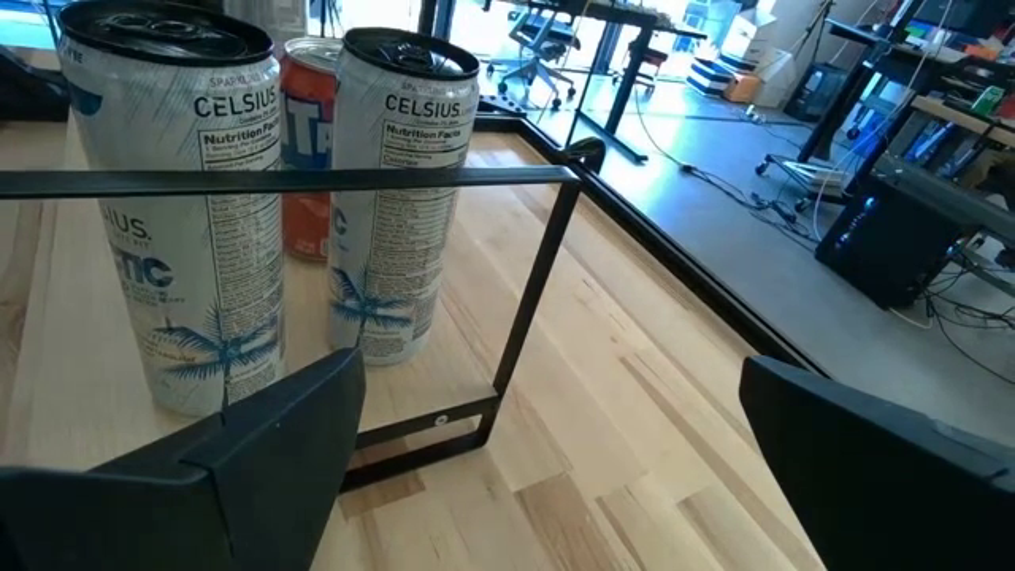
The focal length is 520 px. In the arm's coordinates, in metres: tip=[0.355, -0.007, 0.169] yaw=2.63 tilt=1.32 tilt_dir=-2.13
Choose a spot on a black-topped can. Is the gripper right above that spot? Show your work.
Black-topped can: at (406, 100)
Going straight down, the gripper lands: below the picture
Gap right in the picture: about -0.055 m
Gap up in the picture: about 0.115 m
Picture right, in the arm's axes = (cos(yaw), sin(yaw)) = (cos(2.63), sin(2.63)) = (-0.872, 0.490)
Picture up, in the arm's axes = (-sin(yaw), cos(yaw)) = (-0.490, -0.872)
Move = gap right * picture right + gap up * picture up = -0.055 * (-0.872, 0.490) + 0.115 * (-0.490, -0.872) = (-0.008, -0.127) m
Goal = tip + move = (0.355, -0.007) + (-0.008, -0.127) = (0.347, -0.134) m
Length of the move = sqrt((-0.008)^2 + (-0.127)^2) = 0.127 m
Lined up (within 0.02 m)? 0.127 >= 0.02, so no
